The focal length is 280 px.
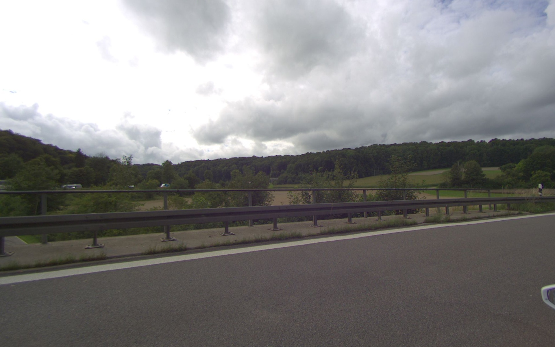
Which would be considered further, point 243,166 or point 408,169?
point 243,166

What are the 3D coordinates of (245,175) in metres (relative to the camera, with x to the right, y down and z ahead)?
(-2.23, -0.01, 18.39)

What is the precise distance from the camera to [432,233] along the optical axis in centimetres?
729

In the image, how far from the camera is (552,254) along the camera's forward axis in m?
5.47

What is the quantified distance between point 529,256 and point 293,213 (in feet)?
15.9

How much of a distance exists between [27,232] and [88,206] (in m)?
30.9

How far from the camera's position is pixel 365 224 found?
7915 mm

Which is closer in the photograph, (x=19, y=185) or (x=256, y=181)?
(x=256, y=181)

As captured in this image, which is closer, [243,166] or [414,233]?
[414,233]

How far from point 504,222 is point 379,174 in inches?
260

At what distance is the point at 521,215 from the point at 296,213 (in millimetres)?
10044

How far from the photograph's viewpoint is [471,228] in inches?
319

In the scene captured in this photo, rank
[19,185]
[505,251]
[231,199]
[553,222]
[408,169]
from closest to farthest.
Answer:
[505,251], [553,222], [408,169], [231,199], [19,185]

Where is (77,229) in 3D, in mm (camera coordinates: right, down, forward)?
(-3573, 914, 5043)

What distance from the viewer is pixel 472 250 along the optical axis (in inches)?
225

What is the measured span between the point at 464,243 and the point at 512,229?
10.4 ft

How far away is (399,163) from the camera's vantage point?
15.3m

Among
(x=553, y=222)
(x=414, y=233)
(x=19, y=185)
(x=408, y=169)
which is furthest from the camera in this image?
(x=19, y=185)

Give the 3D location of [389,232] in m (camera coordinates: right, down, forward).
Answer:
(2.83, 1.40, 7.32)

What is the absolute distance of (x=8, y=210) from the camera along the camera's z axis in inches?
2563

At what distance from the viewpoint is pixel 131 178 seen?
31.6 meters

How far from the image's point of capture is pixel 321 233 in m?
7.04

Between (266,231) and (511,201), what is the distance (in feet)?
45.4
